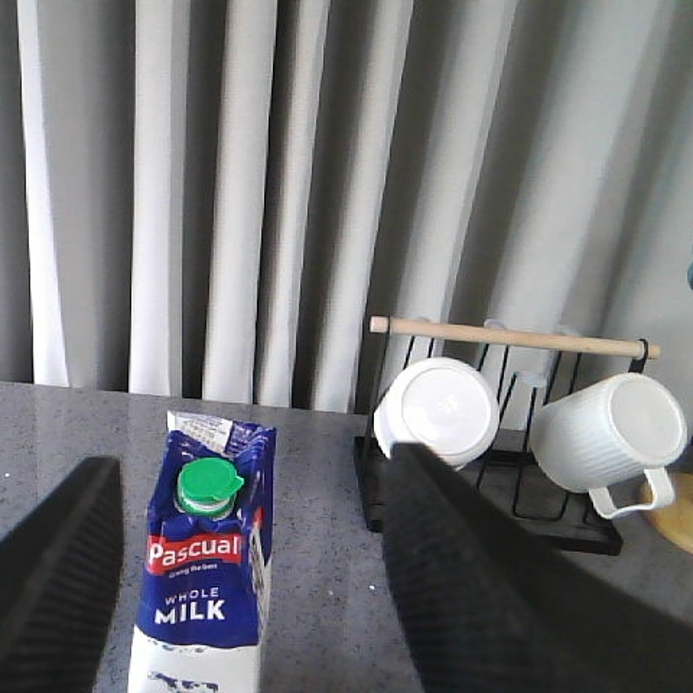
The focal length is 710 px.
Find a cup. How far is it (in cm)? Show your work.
Position in the image: (614, 432)
Endpoints: (550, 479), (684, 421)
Size in pixels = √((684 − 550)² + (479 − 421)²) = 146 px
True size ≈ 11.5 cm
Distance from the camera = focal length × true size ÷ size in pixels = 710 × 11.5 ÷ 146 = 55.9 cm
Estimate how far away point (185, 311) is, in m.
0.785
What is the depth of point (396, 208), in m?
0.726
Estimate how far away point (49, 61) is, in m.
0.654
